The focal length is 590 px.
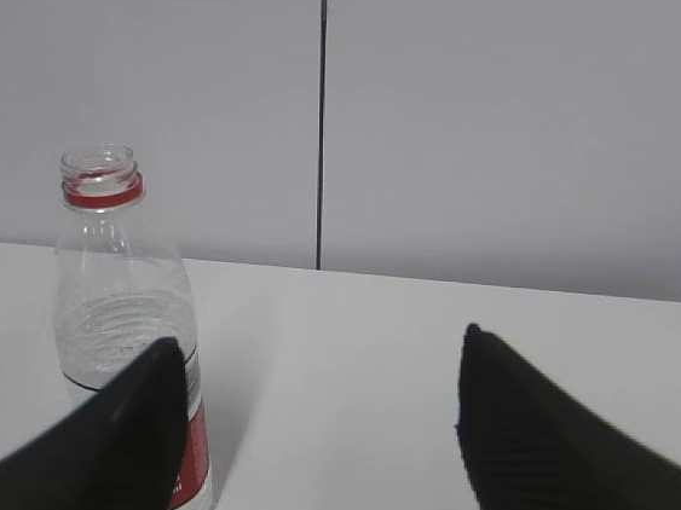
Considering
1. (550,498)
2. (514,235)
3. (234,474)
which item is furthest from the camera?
(514,235)

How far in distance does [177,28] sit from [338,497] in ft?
1.30

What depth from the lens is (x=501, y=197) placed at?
57.5cm

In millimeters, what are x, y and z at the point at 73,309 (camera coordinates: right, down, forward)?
(-116, 24, 258)

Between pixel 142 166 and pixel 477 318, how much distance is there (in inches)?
14.00

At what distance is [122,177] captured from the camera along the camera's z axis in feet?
0.80

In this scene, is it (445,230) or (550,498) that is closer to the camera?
(550,498)

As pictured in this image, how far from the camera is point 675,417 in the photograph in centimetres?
44.7

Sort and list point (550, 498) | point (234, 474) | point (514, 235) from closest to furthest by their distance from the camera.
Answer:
point (550, 498) < point (234, 474) < point (514, 235)

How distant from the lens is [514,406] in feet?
0.32

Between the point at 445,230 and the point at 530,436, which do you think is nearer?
the point at 530,436

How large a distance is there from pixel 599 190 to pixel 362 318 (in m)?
0.25

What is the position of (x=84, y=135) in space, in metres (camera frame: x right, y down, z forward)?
(-0.250, -0.116, 0.575)

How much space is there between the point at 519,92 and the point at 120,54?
354mm

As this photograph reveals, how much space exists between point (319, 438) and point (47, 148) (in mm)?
398

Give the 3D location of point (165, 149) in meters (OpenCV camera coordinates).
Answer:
(-0.171, -0.103, 0.575)

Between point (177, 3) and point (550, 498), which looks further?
point (177, 3)

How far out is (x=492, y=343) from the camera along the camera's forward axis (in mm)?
111

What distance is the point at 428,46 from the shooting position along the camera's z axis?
19.89 inches

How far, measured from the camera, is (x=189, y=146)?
571 millimetres

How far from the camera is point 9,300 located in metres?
0.55

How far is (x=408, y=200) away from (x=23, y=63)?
1.244 feet

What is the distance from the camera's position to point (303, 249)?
61.9 cm
